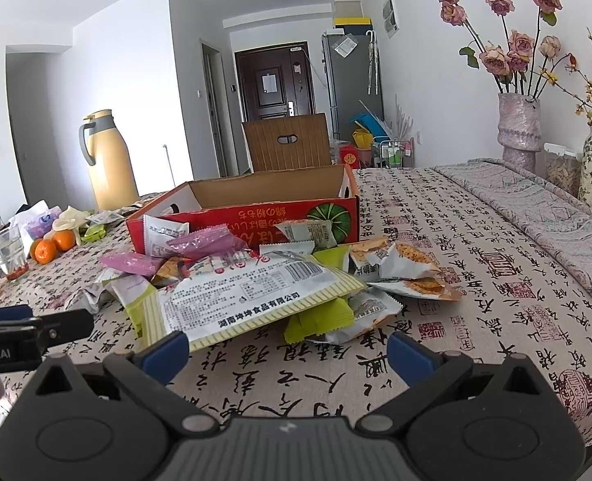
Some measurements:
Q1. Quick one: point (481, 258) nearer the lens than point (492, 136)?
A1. Yes.

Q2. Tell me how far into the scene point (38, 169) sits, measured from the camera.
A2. About 283.6 centimeters.

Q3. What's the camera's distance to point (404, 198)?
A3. That's 54.9 centimeters.

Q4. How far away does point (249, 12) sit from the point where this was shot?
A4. 357.7 centimeters from the camera.

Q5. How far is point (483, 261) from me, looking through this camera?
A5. Point (483, 261) sits about 31.0 centimeters away.

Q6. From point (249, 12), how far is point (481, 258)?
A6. I get 482.4 centimeters.

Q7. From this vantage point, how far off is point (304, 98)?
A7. 446.2 centimeters, roughly.

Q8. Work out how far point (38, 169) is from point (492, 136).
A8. approx 454.4 centimeters

